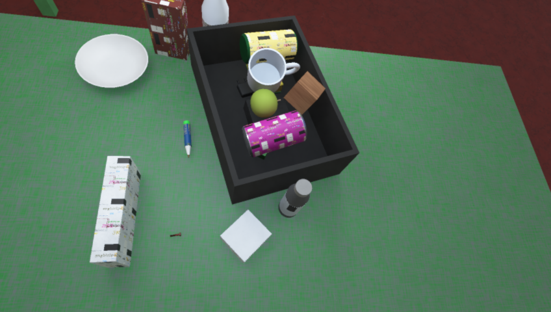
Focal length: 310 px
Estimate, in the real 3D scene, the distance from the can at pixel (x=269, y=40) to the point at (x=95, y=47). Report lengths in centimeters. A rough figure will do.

roughly 42 cm

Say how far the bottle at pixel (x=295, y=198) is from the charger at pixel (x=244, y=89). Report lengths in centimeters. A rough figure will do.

Around 33 cm.

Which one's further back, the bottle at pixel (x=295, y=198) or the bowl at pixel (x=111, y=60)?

The bowl, it's more distant.

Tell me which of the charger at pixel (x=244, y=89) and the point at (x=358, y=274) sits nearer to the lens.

The point at (x=358, y=274), it seems.

